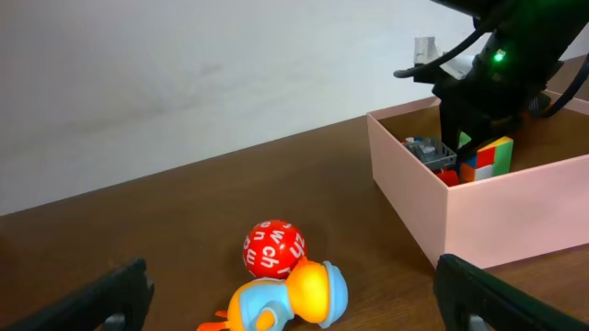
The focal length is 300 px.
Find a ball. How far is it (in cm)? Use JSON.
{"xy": [274, 248], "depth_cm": 28.7}
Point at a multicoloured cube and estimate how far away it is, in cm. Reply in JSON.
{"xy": [490, 164], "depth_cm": 31.8}
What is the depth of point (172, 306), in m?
0.317
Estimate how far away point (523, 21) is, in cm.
23.3
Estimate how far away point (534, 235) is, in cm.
25.2
